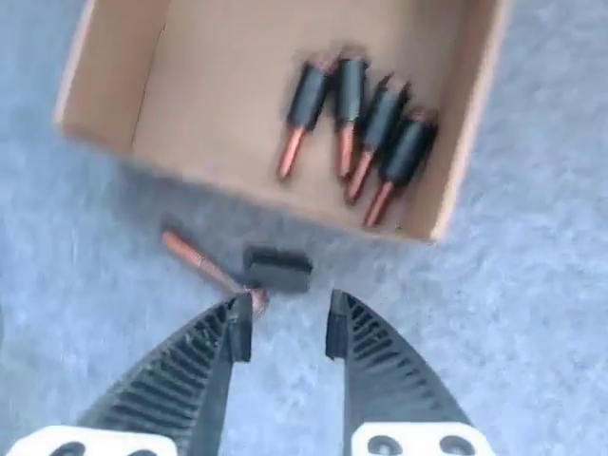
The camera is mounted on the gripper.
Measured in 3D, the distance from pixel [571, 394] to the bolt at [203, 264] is 222 mm.
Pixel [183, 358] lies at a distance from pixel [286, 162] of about 164 mm.
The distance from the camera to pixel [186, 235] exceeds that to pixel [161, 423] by 184 mm.
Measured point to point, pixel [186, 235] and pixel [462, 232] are 164 mm apart.
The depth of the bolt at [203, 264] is 260 mm.
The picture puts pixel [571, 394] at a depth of 237 mm.
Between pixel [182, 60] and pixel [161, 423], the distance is 239 mm.
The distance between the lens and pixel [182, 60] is 266 mm.
